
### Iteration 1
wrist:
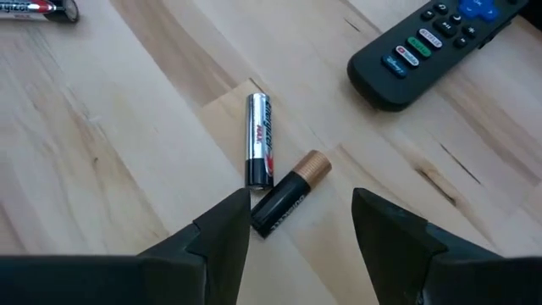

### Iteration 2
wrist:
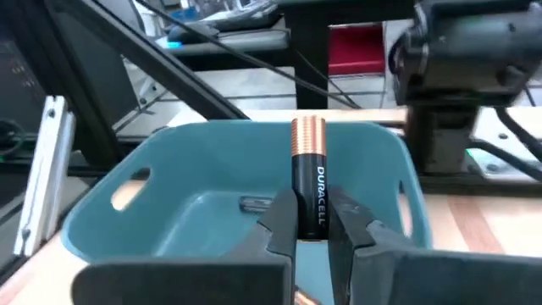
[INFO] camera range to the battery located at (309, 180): 100 mm
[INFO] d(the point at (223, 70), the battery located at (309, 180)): 587 mm
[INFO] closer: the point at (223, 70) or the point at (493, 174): the point at (493, 174)
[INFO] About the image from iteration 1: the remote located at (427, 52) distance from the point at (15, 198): 223 mm
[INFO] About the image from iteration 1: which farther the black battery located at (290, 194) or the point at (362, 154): the point at (362, 154)
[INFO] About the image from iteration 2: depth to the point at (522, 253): 197 mm
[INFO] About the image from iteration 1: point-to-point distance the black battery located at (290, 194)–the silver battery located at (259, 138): 32 mm
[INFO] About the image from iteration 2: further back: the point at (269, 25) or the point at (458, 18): the point at (269, 25)
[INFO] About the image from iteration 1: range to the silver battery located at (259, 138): 138 mm
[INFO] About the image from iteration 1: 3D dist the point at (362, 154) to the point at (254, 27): 105 mm
